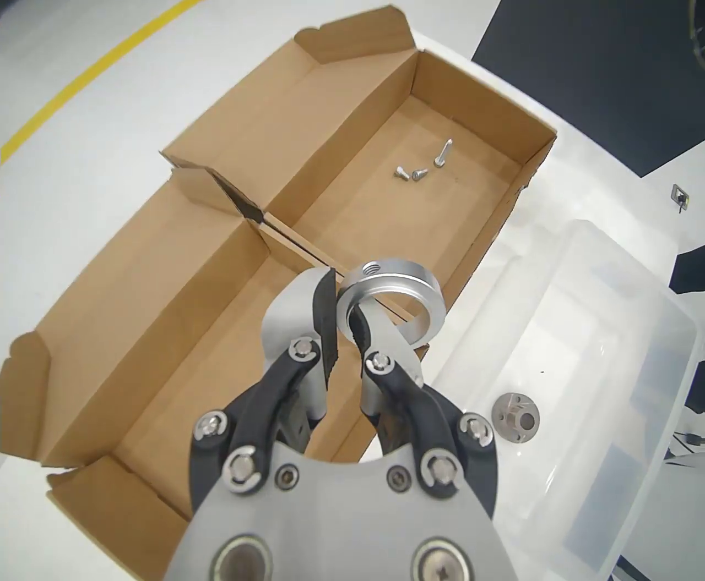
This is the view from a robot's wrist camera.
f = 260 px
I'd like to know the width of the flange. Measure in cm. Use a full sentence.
The real-world width of the flange is close to 4.9 cm.
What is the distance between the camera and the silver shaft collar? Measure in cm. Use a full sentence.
The distance between the camera and the silver shaft collar comes out to 12.2 cm.
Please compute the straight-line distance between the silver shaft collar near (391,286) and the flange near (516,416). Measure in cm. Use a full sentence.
distance from the silver shaft collar to the flange is roughly 27.1 cm
